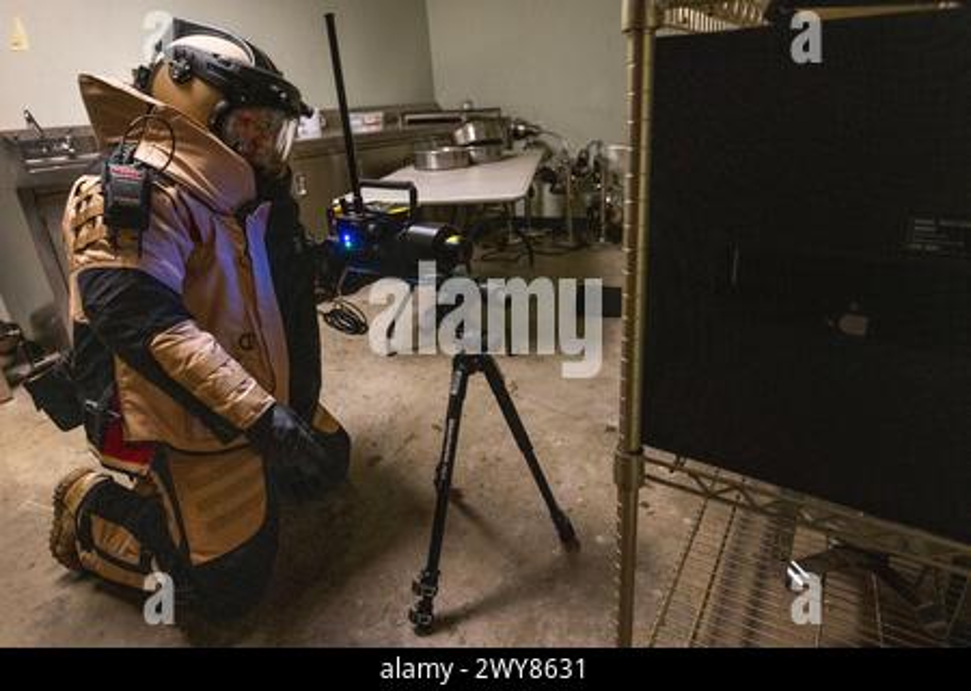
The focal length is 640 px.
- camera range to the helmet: 1.36 m
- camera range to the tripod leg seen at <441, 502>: 1.51 m
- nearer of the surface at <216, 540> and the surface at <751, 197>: The surface at <751, 197>
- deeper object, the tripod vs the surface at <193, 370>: The tripod
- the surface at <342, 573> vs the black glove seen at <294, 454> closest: The black glove seen at <294, 454>
